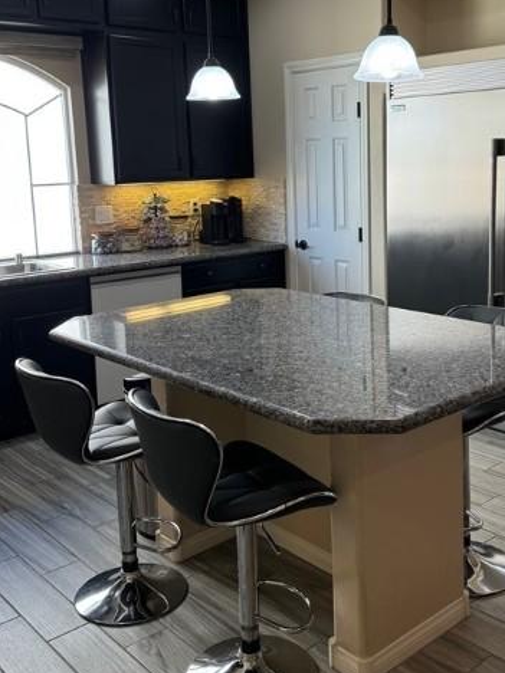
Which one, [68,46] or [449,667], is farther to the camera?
[68,46]

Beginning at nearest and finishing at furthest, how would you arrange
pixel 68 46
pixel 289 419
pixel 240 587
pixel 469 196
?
1. pixel 289 419
2. pixel 240 587
3. pixel 469 196
4. pixel 68 46

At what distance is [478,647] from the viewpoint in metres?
2.39

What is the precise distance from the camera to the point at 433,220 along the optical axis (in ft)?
13.5

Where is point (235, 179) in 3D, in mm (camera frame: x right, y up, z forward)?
(-127, 1168, 5534)

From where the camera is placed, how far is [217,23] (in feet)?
16.8

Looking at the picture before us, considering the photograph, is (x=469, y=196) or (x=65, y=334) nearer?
(x=65, y=334)

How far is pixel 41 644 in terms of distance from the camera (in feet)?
8.43

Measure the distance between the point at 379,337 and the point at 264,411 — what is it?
781 mm

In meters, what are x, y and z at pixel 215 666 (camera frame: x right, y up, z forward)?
(-0.11, -0.98, 2.37)

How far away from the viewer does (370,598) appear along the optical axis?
2239 millimetres

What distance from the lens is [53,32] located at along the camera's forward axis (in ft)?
15.0

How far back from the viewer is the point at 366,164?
458 centimetres

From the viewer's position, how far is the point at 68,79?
4860 mm

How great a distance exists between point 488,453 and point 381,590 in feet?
5.90

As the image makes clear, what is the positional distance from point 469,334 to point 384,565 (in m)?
0.80

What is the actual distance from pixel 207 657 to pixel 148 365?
0.92 meters

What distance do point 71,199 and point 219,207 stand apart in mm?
1014

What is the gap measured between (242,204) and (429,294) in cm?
193

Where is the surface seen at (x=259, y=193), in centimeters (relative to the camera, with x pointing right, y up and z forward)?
(5, 106, 550)

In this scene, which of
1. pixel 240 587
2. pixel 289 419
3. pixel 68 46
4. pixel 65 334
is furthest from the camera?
pixel 68 46

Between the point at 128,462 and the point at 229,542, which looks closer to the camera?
the point at 128,462

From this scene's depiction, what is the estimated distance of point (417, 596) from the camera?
2.38m
